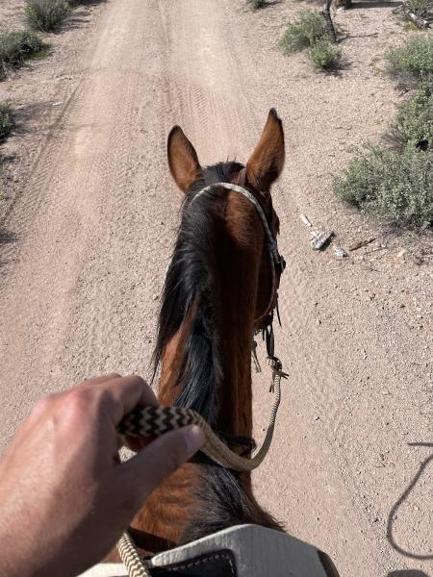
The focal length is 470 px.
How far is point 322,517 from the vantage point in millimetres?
3287

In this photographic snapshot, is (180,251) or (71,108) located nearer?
(180,251)

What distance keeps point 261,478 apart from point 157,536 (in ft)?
7.29

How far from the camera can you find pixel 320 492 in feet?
11.2

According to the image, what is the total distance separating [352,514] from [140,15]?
39.9ft

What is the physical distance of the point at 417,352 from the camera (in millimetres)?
4113

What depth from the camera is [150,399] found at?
1100 millimetres

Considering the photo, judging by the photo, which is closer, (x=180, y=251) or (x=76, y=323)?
(x=180, y=251)

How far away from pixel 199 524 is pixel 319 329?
10.3 feet

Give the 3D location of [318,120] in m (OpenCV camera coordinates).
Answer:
(1.55, -2.53, 7.04)

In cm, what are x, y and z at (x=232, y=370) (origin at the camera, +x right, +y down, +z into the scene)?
(6, 31, 174)

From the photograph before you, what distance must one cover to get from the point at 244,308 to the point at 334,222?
147 inches

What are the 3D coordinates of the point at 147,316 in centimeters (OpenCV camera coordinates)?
(-69, 29, 470)

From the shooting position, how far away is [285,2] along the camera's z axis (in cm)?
1106

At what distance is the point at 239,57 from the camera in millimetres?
9117

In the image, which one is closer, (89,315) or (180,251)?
(180,251)

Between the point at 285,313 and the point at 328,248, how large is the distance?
1.04 m

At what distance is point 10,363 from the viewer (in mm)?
4504

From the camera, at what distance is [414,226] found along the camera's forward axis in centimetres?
500

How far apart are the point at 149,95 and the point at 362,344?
615 centimetres

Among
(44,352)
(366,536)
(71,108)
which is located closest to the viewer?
(366,536)

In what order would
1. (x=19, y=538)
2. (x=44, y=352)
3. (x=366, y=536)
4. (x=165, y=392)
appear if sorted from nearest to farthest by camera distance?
(x=19, y=538)
(x=165, y=392)
(x=366, y=536)
(x=44, y=352)

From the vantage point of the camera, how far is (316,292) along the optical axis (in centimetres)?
466
